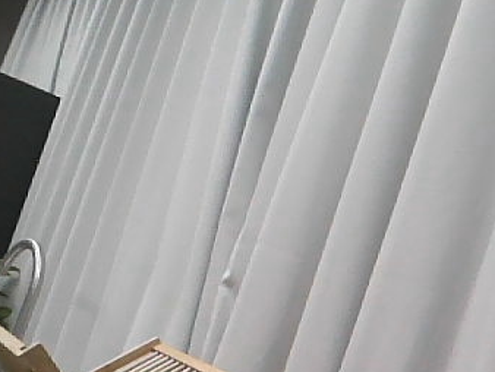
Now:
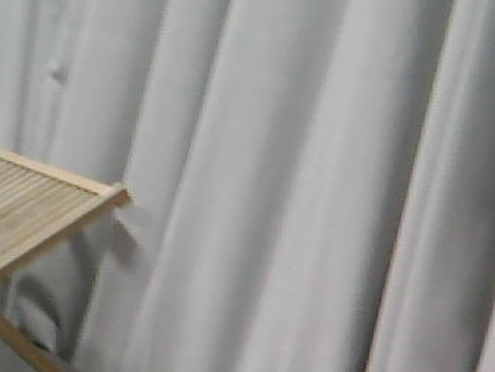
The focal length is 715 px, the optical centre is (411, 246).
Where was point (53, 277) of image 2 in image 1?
out of view
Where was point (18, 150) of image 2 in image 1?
[188, 351]
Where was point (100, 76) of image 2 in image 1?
[268, 289]
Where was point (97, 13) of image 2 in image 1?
[271, 234]
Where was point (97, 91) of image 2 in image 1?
[264, 302]
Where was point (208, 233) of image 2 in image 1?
out of view
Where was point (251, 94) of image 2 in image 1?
[402, 310]
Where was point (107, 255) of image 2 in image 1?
out of view
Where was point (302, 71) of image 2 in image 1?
[451, 289]
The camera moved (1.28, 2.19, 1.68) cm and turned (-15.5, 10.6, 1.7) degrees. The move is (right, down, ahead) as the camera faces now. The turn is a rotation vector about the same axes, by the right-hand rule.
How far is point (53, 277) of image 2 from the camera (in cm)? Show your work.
Match in image 1: out of view, so can't triangulate
Depth: about 103.6 cm
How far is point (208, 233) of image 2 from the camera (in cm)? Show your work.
Match in image 1: out of view, so can't triangulate
Depth: about 84.0 cm
